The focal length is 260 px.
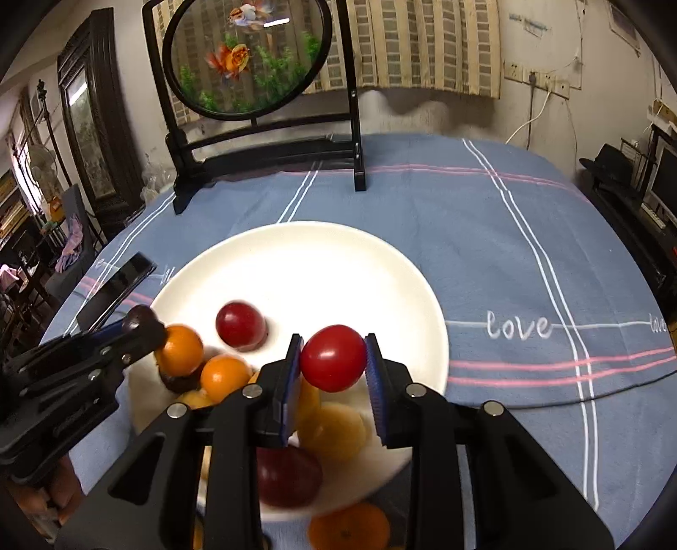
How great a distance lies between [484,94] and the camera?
61.7cm

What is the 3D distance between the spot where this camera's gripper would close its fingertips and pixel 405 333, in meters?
0.074

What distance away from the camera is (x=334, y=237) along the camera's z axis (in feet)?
0.809

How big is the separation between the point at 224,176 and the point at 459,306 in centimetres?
49.7

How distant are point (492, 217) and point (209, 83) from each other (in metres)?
0.483

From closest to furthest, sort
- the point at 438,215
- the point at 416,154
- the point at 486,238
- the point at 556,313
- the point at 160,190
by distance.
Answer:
the point at 556,313
the point at 486,238
the point at 438,215
the point at 416,154
the point at 160,190

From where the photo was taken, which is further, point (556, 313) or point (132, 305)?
point (132, 305)

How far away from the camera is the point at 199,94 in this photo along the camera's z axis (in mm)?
327

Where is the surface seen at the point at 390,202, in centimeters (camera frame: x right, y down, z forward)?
(7.3, -9.7, 33.2)

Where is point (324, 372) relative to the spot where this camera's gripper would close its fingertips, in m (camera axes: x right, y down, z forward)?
(-0.005, 0.002, -0.030)

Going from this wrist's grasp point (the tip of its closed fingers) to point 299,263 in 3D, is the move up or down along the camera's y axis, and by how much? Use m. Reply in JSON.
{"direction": "up", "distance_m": 0.048}

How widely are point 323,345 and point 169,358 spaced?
11.7cm

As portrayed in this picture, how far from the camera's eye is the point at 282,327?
0.211m

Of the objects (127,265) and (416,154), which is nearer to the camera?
(127,265)

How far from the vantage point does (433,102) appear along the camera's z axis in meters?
0.785

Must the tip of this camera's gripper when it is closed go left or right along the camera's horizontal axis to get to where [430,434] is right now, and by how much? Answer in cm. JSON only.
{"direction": "right", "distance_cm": 2.4}

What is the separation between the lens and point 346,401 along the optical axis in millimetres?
161

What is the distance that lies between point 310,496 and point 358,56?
3.570 ft

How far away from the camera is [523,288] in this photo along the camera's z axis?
20.1 cm

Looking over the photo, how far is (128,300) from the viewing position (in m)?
0.260

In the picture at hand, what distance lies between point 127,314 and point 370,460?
17.7 cm

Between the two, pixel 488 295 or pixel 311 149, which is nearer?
pixel 488 295

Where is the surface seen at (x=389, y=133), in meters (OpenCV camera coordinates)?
(0.123, -0.323, 0.521)

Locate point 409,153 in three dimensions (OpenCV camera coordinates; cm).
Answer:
(13.7, -22.6, 43.0)

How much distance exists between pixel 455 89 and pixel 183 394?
978 mm

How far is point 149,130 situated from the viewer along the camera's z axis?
1006 millimetres

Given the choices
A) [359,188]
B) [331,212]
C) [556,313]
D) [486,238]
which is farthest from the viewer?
[359,188]
